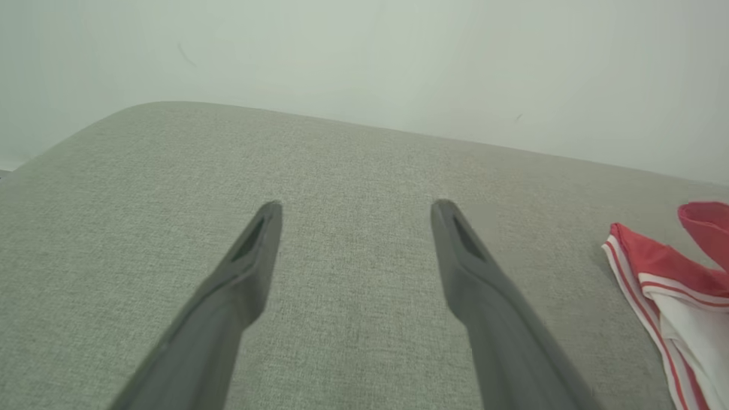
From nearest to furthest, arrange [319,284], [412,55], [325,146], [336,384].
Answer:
[336,384]
[319,284]
[325,146]
[412,55]

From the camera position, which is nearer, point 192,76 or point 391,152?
point 391,152

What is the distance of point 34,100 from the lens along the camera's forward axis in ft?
2.02

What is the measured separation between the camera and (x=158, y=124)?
1.300 feet

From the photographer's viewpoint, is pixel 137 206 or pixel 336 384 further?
pixel 137 206

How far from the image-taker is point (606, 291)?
0.862 feet

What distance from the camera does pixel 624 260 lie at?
268mm

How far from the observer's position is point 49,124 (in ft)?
2.10

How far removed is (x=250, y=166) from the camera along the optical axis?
1.090ft

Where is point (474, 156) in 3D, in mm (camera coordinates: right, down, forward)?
(128, -57, 426)

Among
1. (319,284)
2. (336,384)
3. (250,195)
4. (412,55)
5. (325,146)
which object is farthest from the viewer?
(412,55)

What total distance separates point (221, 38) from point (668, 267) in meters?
0.63

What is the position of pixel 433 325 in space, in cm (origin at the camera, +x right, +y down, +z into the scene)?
(4.2, 7.3, 22.1)

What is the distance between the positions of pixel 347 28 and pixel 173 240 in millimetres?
450

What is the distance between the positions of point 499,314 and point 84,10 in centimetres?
74.3

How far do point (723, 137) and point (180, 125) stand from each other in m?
0.89

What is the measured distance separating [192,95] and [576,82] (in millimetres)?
652

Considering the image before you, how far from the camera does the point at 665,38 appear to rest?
1.845 feet

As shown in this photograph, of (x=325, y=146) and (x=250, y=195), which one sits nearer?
(x=250, y=195)

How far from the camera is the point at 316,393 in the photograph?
18.2 cm

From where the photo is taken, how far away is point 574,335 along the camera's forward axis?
0.752 feet

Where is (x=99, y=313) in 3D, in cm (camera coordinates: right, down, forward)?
(-15.0, 6.2, 19.6)

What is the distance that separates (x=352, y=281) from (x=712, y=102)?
2.458 feet
